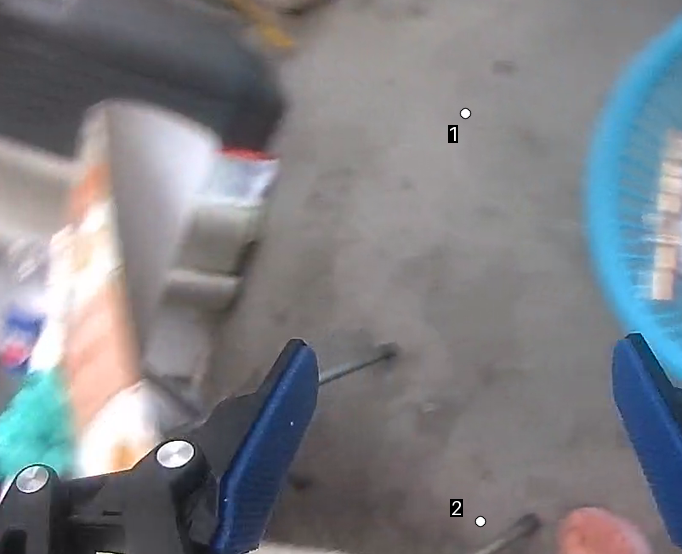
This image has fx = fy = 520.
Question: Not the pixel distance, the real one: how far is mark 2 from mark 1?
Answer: 0.544 m

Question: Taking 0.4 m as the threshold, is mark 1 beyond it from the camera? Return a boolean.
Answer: true

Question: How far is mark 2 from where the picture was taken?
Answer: 0.581 m

